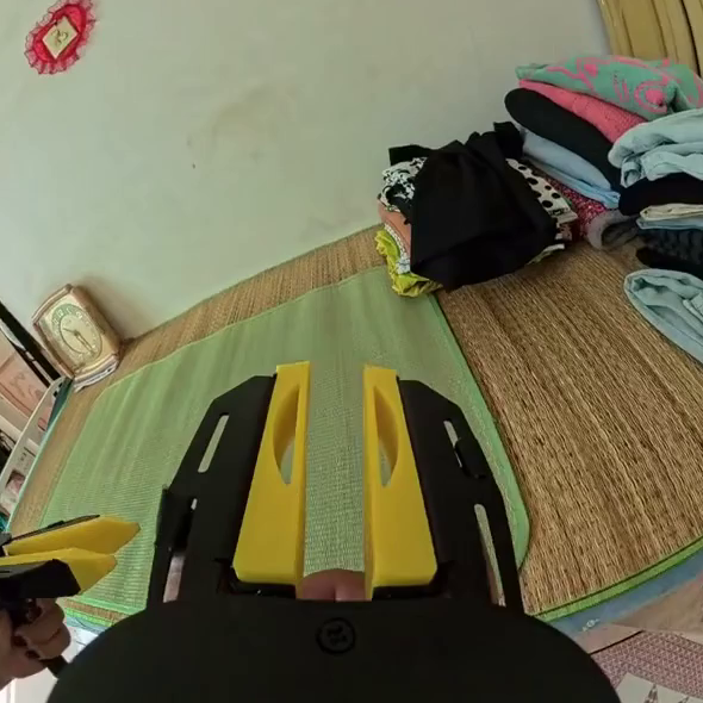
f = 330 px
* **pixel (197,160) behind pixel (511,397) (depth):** 35.9 cm
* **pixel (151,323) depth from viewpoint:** 101.7 cm
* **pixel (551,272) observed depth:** 49.4 cm
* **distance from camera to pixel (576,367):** 35.8 cm
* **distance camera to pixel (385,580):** 5.6 cm
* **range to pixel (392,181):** 58.5 cm
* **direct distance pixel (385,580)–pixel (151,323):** 119.4 cm
